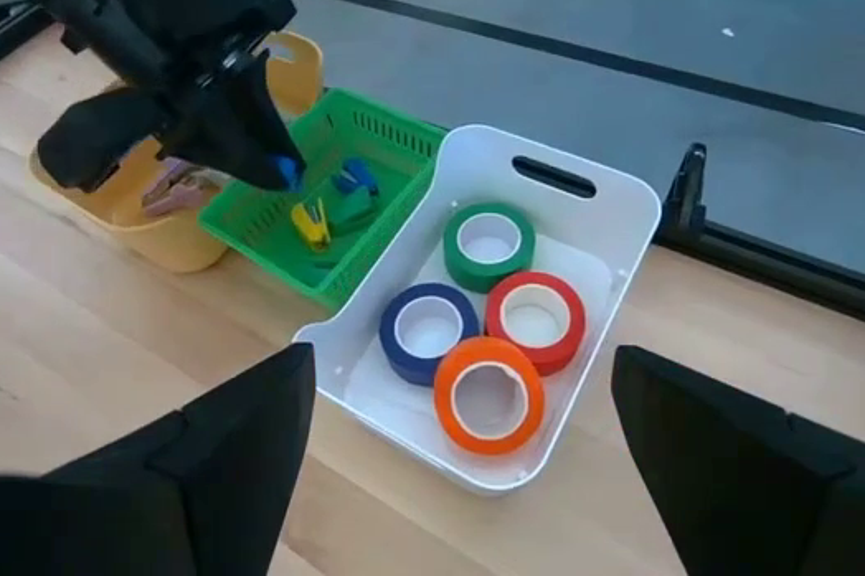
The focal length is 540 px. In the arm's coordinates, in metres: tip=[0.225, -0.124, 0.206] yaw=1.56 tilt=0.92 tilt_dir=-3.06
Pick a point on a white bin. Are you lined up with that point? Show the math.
White bin: pixel (603, 197)
Going straight down, the gripper lands at: (487, 519)
Error right in the picture ≈ 0.083 m
Error up in the picture ≈ 0.174 m
Picture right, in the arm's axes = (cos(yaw), sin(yaw)) = (cos(1.56), sin(1.56)) = (0.011, 1.000)
Picture up, in the arm's axes = (-sin(yaw), cos(yaw)) = (-1.000, 0.011)
Move = error right × picture right + error up × picture up = 0.083 × (0.011, 1.000) + 0.174 × (-1.000, 0.011) = (-0.173, 0.085) m
Goal = tip + move = (0.225, -0.124) + (-0.173, 0.085) = (0.052, -0.039) m
Length of the move = √((-0.173)² + 0.085²) = 0.193 m
Lined up (within 0.02 m)? 0.193 ≥ 0.02, so no
